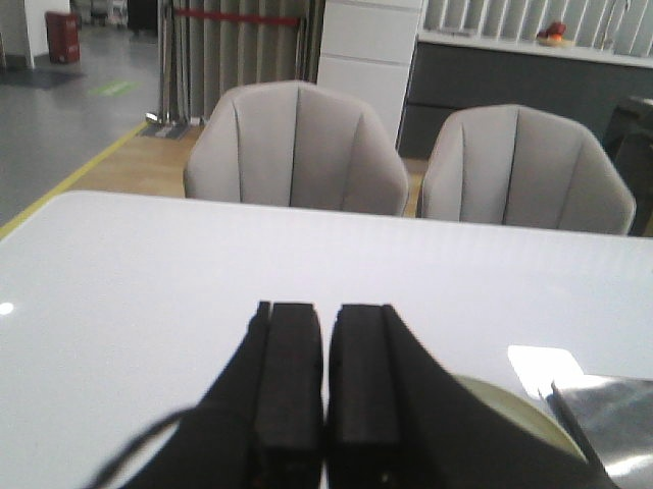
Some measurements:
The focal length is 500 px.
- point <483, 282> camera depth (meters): 0.755
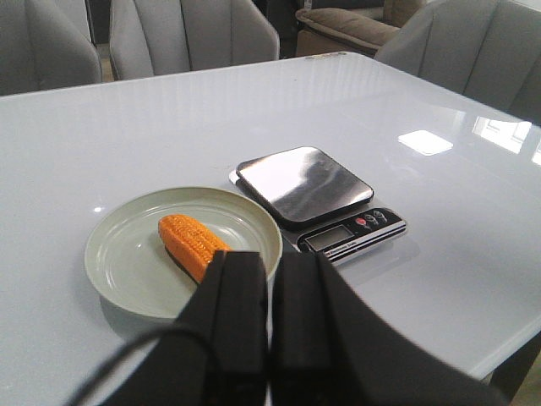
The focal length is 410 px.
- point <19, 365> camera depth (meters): 0.340
